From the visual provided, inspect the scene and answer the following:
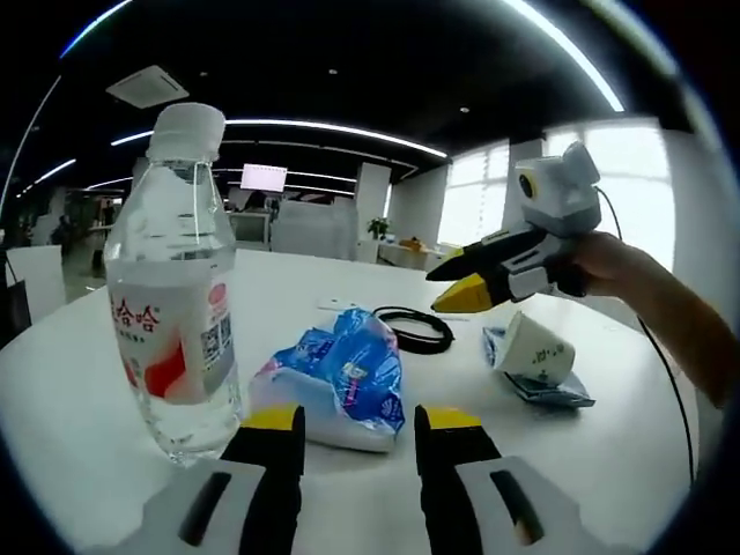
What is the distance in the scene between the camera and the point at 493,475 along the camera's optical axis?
0.050 m

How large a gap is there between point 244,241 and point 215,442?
2618mm

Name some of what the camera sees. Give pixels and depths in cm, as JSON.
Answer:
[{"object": "blue tissue pack", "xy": [335, 379], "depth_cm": 14.8}, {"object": "flat packet", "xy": [553, 389], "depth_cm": 19.5}]

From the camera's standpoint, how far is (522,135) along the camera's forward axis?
2.317 metres

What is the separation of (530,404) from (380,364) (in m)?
0.176

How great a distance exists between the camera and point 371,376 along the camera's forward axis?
0.176 meters

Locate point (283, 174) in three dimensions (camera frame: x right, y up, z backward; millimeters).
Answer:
(-1157, 1735, -3081)

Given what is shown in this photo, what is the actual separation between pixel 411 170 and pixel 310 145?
265.9cm

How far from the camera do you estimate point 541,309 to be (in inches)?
28.12

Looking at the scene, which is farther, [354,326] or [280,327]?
[280,327]

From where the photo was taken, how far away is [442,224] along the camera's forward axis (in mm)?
4662

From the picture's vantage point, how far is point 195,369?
0.239 ft

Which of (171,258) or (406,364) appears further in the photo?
(406,364)

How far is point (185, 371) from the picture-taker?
0.228 ft

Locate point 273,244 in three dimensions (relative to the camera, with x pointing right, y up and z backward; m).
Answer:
(-0.490, 0.270, -1.239)

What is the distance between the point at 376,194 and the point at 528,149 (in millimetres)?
4311

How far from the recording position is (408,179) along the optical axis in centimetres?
622.6

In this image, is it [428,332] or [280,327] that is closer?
[280,327]
